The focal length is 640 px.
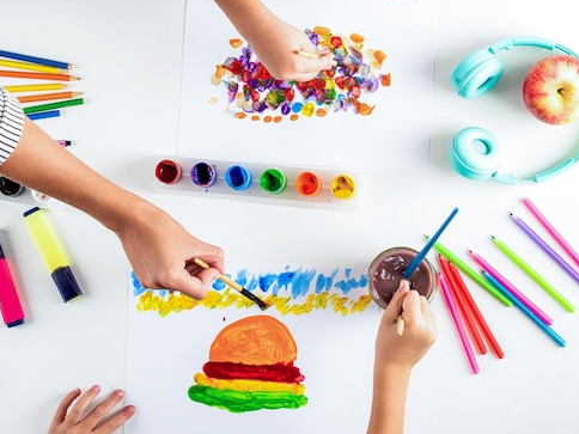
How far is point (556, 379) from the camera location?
3.49 feet

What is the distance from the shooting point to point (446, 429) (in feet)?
3.50

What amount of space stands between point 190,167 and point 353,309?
1.20 ft

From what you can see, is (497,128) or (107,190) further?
(497,128)

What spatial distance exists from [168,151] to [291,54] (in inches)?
10.8

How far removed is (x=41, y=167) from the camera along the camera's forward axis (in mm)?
793

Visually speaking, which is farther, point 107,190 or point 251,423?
point 251,423

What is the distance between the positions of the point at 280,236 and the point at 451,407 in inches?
15.7

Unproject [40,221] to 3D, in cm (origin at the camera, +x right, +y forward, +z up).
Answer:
(-44, 111, -1)

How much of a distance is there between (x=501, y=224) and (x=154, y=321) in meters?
0.61

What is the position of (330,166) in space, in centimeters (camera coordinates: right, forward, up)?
(7, 108, 8)

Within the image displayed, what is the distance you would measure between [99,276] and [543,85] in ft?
2.61

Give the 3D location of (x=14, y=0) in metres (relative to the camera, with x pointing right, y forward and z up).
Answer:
(-0.49, 1.12, 0.39)

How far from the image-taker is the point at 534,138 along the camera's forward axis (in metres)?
1.08

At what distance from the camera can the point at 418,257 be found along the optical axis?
0.96 m

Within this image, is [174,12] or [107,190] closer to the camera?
[107,190]

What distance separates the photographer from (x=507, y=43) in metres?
1.05

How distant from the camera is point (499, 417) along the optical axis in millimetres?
1066

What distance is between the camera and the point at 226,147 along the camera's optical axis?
109 cm

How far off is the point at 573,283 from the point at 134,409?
764mm

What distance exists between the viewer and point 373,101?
1076mm
